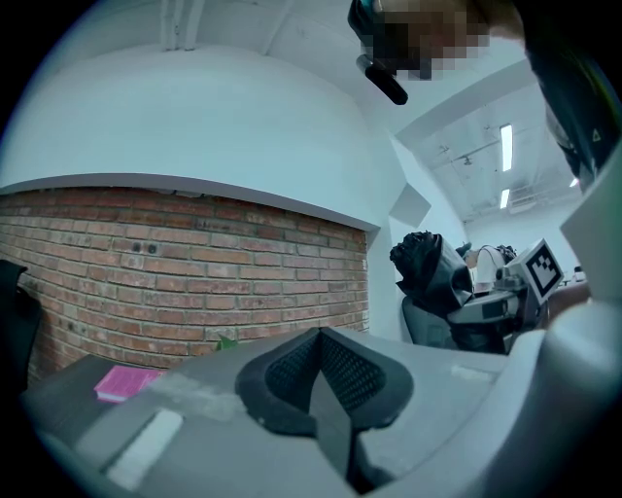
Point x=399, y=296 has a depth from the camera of 0.691 metres.
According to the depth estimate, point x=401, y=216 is 0.833 metres from the camera.
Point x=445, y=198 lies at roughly 2.263 metres from the camera.
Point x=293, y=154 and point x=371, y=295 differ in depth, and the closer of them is point x=293, y=154.
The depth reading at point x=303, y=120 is 0.663 metres.
